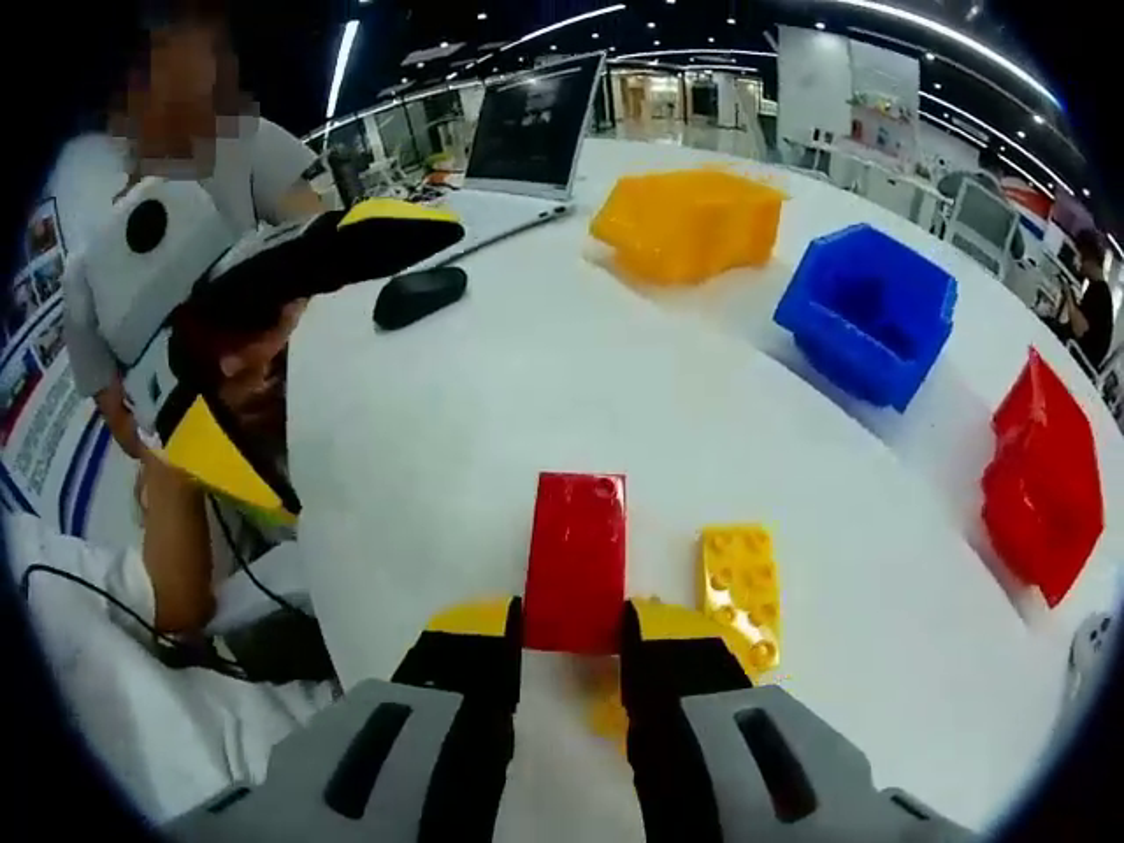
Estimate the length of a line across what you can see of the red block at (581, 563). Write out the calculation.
Real size: about 2.9 cm
Opposite edges: (528, 562), (623, 565)
Size in the image = sqrt((623 - 528)^2 + (565 - 562)^2) = 95 px
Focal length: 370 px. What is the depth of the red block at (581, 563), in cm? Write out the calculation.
Depth = focal length * real size / size in the image = 370 * 2.9 / 95 = 11.3 cm
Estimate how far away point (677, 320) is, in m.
0.266
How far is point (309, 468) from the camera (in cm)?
21.8
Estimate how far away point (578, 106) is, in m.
0.360
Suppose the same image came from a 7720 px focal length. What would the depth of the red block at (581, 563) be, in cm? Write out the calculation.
Depth = focal length * real size / size in the image = 7720 * 2.9 / 95 = 235.7 cm
